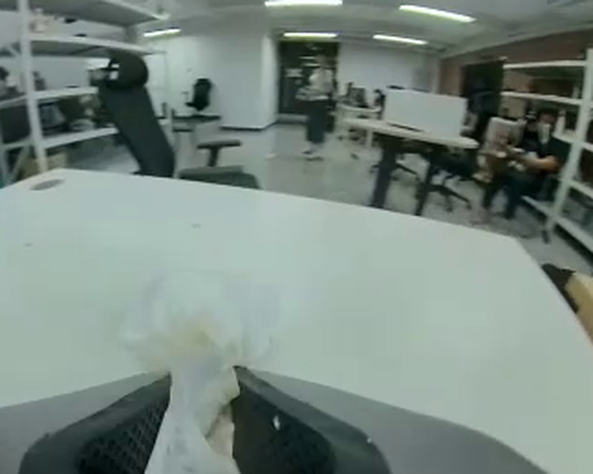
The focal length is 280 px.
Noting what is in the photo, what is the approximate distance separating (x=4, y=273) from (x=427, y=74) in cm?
724.8

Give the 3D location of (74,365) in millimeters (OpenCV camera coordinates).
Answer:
(-115, 72, 108)

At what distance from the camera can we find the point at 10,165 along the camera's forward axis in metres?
1.452

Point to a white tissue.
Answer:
[191,319]

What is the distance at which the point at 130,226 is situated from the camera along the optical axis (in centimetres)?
25.0

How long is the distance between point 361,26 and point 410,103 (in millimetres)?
4869

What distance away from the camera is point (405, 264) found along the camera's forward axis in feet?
0.846

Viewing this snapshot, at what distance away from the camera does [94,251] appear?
0.657ft

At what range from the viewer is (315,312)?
0.186 metres

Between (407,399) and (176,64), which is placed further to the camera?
(176,64)

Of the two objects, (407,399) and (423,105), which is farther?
(423,105)

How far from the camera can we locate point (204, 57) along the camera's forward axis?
5.549m

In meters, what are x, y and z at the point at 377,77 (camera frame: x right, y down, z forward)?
(1.908, -3.385, 5.723)

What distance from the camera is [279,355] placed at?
0.470ft

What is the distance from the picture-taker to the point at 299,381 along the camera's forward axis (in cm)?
14.0

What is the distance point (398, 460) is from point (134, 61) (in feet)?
4.470

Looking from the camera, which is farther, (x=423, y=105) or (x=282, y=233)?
(x=423, y=105)

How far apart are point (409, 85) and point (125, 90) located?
251.04 inches
